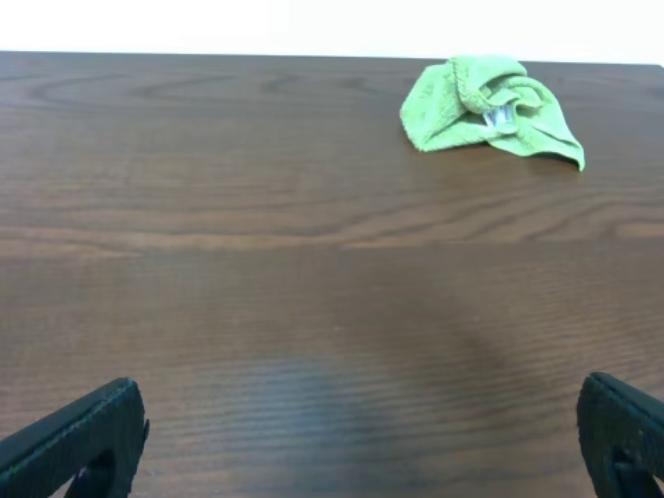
Which is closer to the camera if you compare point x=620, y=112 and point x=31, y=471?

Point x=620, y=112 and point x=31, y=471 differ in depth, and the closer of them is point x=31, y=471.

Camera-to-point x=423, y=264 range?

Relative to the camera, point x=423, y=264 sits at a depth of 31.9 cm.

what is distance of point x=244, y=33 to the camera

By my estimate, point x=244, y=33 is 56.4 cm from the camera.

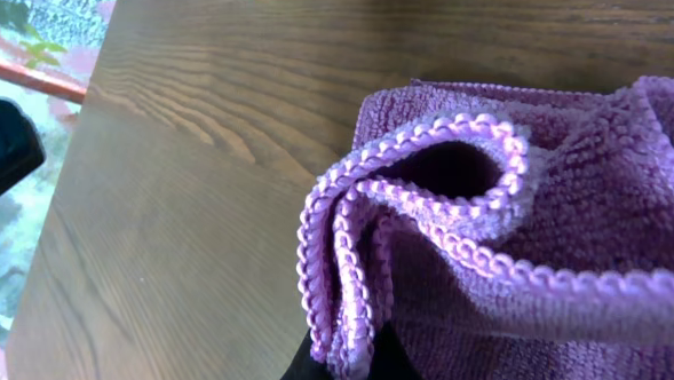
Which is closer to the camera if you compare point x=382, y=34 and point x=583, y=250?

Point x=382, y=34 and point x=583, y=250 differ in depth, and the closer of them is point x=583, y=250.

Camera-to-point x=619, y=140 range?

Relative to the camera, point x=619, y=140 sits at a depth of 9.3 cm.

what is distance of point x=625, y=174 to the camera

By my estimate, point x=625, y=174 is 9.2 cm from the camera.

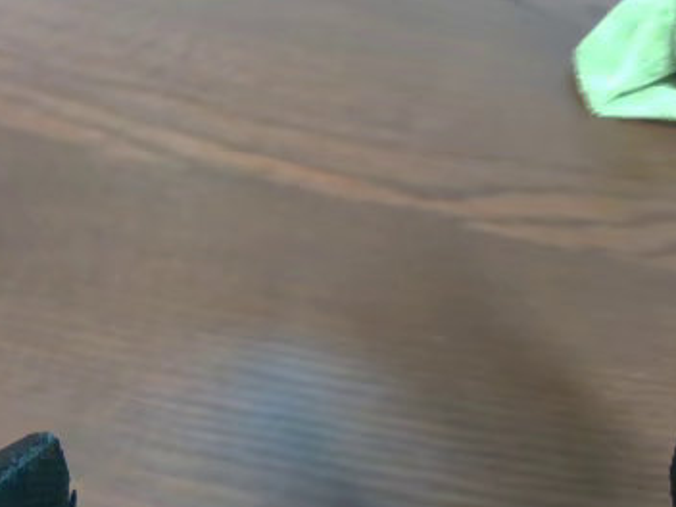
Which is closer to the camera if you compare point x=37, y=500 and point x=413, y=95?

Point x=37, y=500 and point x=413, y=95 differ in depth, and the closer of them is point x=37, y=500.

Camera-to-point x=628, y=177 range?

Relative to the camera, point x=628, y=177 sits at a depth of 36.0 cm.

what is distance of point x=500, y=18 to the camera

By my estimate, point x=500, y=18 is 46.0 cm from the camera.

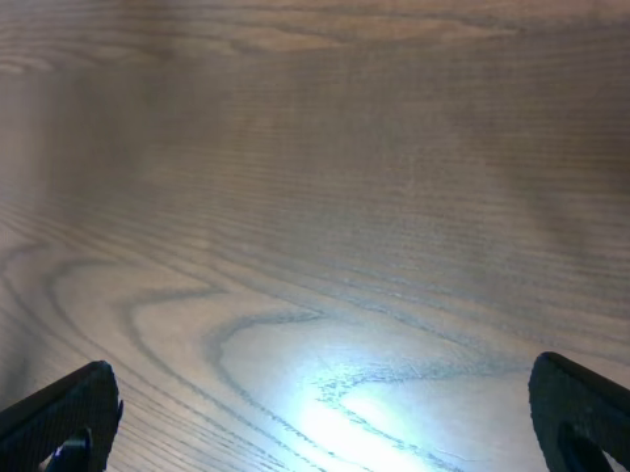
Which is closer to the camera if you compare point x=83, y=30 and point x=158, y=354?

Point x=83, y=30 and point x=158, y=354 differ in depth, and the closer of them is point x=158, y=354.

Camera-to-point x=37, y=327 range?

Relative to the camera, point x=37, y=327 sits at a depth of 40.0 cm.

what is distance of point x=568, y=245 to the camera

By my estimate, point x=568, y=245 is 21.2 cm from the camera.

